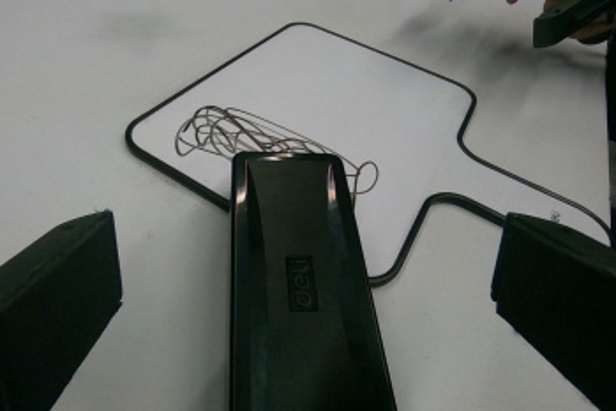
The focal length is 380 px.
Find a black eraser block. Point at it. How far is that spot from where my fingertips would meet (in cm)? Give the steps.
Where the fingertips would meet: at (304, 224), depth: about 11.4 cm
Black eraser block: at (306, 348), depth: about 11.8 cm
Forward = object depth - fingertip depth = 11.8 - 11.4 = 0.4 cm
Right of the fingertips: about 0.1 cm
Down from the fingertips: about 3.9 cm
Total distance = sqrt(forward^2 + right^2 + down^2) = sqrt(0.4^2 + 0.1^2 + 3.9^2) = 3.9 cm
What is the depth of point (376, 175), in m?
0.214
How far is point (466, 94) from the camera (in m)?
0.285
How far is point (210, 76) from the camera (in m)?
0.260
